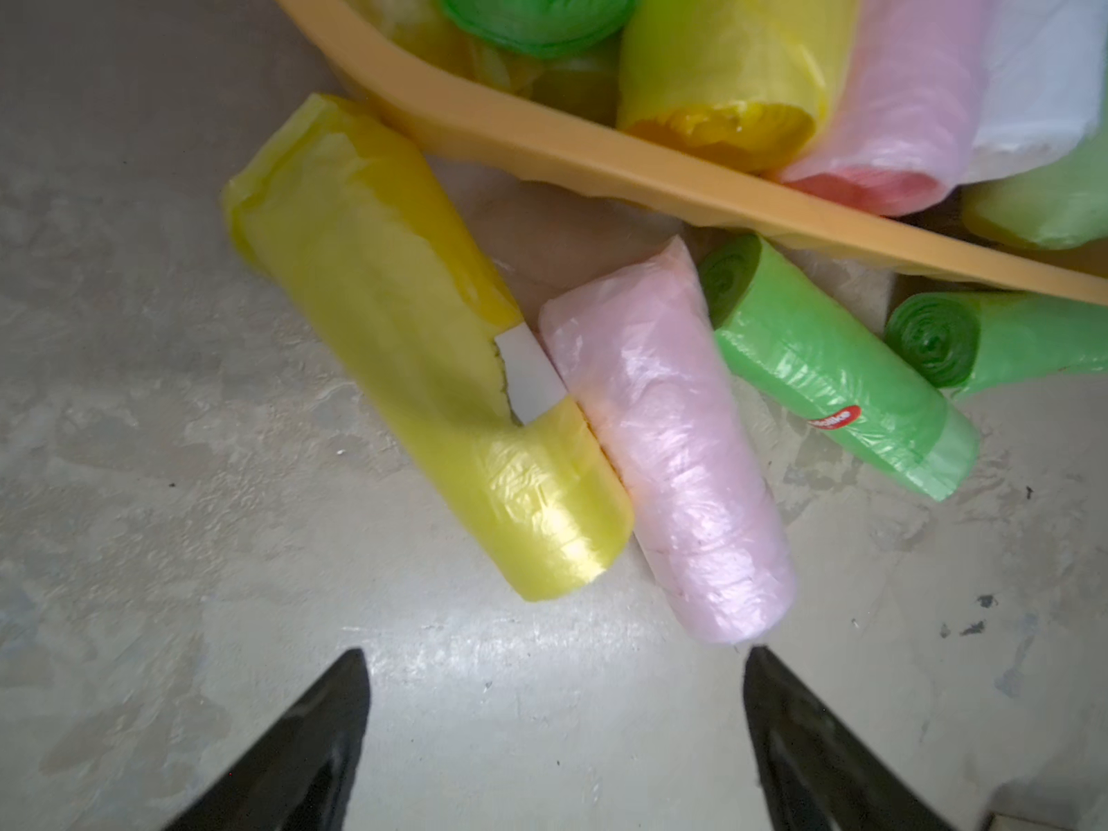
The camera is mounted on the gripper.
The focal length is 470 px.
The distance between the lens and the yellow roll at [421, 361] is 11.5 cm.
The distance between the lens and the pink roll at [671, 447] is 14.3 cm.
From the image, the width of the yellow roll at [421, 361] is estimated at 4.6 cm.
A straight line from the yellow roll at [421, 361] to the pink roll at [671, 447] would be 7.7 cm long.
